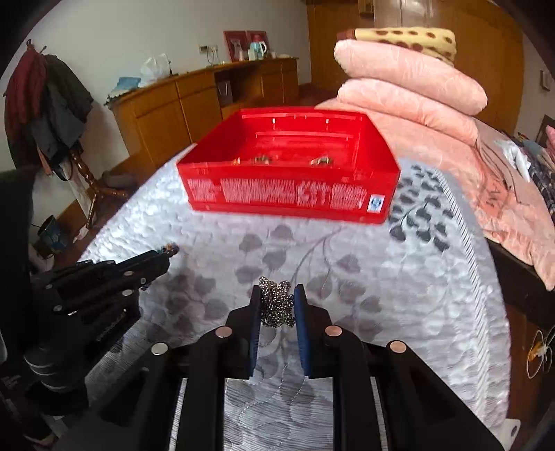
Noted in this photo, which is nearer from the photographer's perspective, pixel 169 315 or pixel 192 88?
pixel 169 315

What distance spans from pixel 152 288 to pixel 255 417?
15.4 centimetres

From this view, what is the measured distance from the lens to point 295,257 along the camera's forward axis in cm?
20.1

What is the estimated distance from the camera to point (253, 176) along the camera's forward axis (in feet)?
0.67

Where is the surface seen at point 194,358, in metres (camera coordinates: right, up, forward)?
(-0.029, -0.043, 0.062)

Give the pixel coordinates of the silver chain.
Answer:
[276,305]

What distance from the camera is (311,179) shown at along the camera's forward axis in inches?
7.68

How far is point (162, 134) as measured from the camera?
125.1 centimetres

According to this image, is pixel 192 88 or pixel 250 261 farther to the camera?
pixel 192 88

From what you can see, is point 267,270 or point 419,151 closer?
point 267,270

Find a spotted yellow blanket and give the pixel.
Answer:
[406,40]

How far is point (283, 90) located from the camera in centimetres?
211.8

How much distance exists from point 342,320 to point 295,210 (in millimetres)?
123

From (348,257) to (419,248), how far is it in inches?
3.36

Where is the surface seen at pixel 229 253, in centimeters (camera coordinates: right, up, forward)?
(-4.9, -1.7, 21.1)

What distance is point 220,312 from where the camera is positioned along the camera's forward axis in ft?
0.55

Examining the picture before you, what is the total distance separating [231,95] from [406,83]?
1.60 m

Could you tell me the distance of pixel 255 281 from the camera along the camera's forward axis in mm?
187

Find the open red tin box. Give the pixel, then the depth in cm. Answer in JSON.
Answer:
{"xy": [287, 177], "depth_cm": 19.8}

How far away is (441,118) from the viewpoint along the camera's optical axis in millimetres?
534
